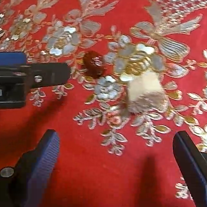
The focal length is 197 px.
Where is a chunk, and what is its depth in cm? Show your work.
Location: (146, 92)
Opposite edges: (126, 94), (162, 87)
Span in the image = sqrt((162 - 126)**2 + (94 - 87)**2) = 37 px
Real span ~ 2.9 cm
Depth = focal length * real span / span in the image = 197 * 2.9 / 37 = 15.4 cm
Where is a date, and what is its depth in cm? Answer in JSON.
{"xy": [94, 63], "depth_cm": 19.3}
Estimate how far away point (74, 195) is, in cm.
15.6
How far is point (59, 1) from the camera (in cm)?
28.6
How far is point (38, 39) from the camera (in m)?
0.260
